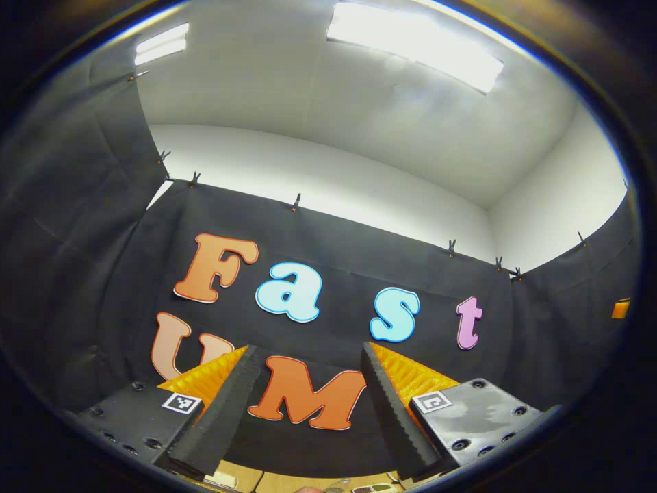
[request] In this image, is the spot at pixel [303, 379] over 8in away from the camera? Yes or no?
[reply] Yes
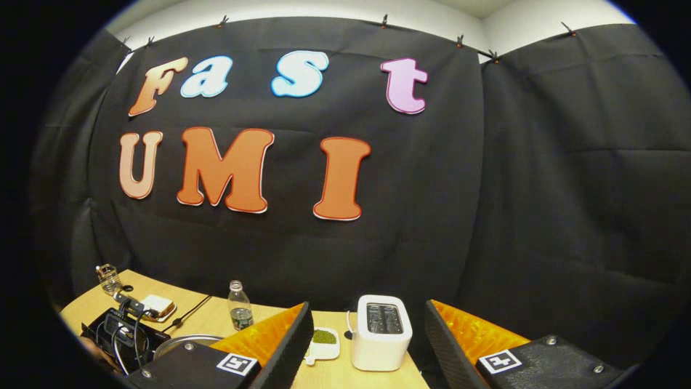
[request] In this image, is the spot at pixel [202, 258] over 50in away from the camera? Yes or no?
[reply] No
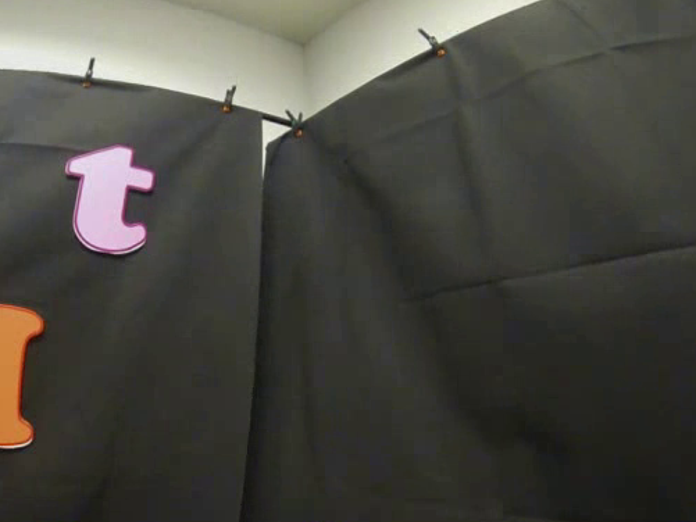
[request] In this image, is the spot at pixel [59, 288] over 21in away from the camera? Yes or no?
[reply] Yes
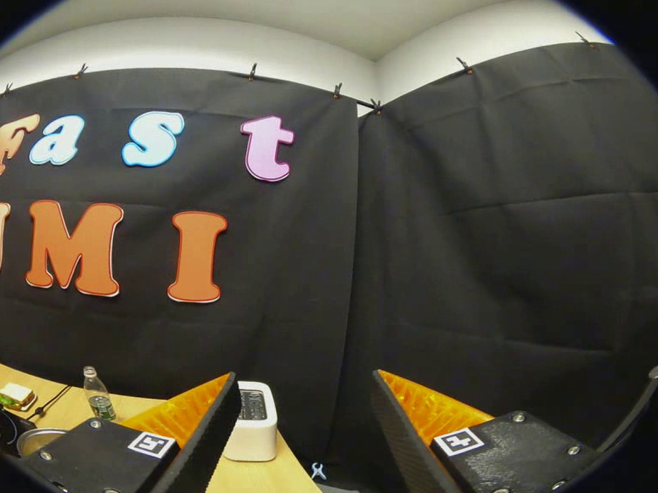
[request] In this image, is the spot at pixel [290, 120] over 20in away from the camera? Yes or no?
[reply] Yes
